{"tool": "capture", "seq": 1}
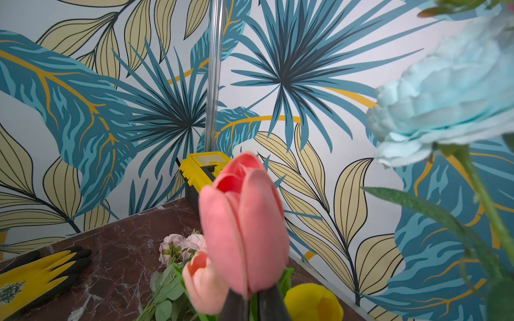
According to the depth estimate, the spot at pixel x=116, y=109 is 52.8 cm from the camera.
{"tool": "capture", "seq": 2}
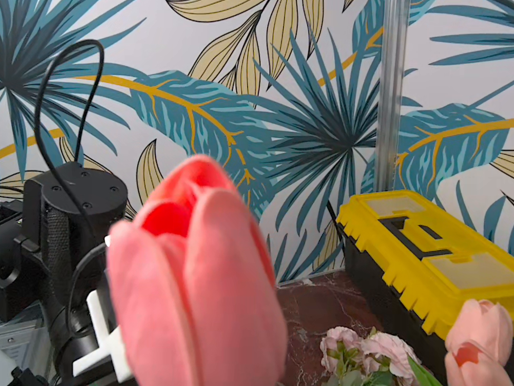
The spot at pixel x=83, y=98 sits 60.5 cm from the camera.
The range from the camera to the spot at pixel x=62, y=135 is 61.3 cm.
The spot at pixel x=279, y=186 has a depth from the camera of 82.2 cm.
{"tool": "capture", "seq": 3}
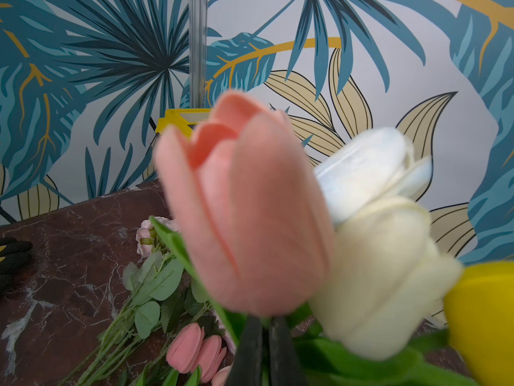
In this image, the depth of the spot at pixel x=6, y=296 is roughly 32.3 cm.
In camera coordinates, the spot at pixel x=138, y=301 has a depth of 25.8 cm.
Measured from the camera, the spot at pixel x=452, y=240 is 36.7 cm away.
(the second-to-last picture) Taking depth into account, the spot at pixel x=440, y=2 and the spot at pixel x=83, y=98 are 68.3 cm apart.
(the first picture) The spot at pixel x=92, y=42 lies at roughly 44.6 cm from the camera.
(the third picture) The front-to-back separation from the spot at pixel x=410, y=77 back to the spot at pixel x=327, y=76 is 8.0 cm.
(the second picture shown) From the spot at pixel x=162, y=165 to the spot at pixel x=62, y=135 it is 19.3 cm.
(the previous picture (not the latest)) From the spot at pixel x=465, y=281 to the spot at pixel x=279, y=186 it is 38.9 cm.
